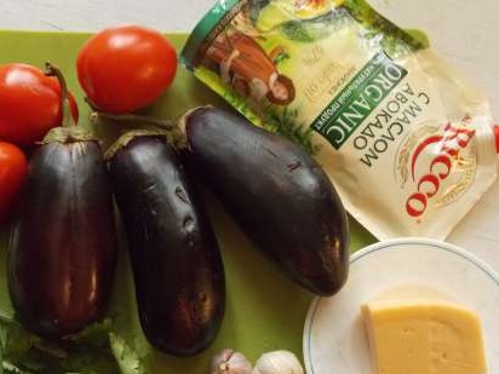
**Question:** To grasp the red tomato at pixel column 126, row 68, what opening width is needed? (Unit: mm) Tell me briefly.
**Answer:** I'd put it at 59 mm.

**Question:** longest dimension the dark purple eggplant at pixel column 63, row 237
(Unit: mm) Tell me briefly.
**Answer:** close to 168 mm

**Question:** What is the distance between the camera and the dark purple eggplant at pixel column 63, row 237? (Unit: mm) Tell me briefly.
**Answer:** The camera is 759 mm from the dark purple eggplant at pixel column 63, row 237.

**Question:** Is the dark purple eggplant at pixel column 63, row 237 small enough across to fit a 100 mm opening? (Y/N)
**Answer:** Y

